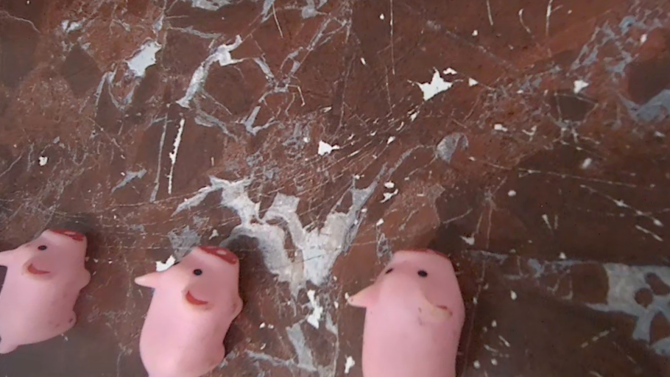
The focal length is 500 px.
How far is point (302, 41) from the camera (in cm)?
21.7
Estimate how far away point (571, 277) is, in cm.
15.7
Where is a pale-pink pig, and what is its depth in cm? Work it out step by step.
Pixel: (196, 305)
Endpoints: (144, 323), (237, 313)
Size in the image = √((237 - 144)² + (323 - 313)²) = 94 px
Real size ≈ 3.3 cm
Distance from the camera = focal length · real size / size in the image = 500 · 3.3 / 94 = 17.6 cm
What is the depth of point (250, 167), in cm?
21.3
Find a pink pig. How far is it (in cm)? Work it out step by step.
Pixel: (412, 302)
Endpoints: (362, 349), (461, 332)
Size in the image = √((461 - 362)² + (349 - 332)²) = 100 px
Real size ≈ 3.1 cm
Distance from the camera = focal length · real size / size in the image = 500 · 3.1 / 100 = 15.5 cm
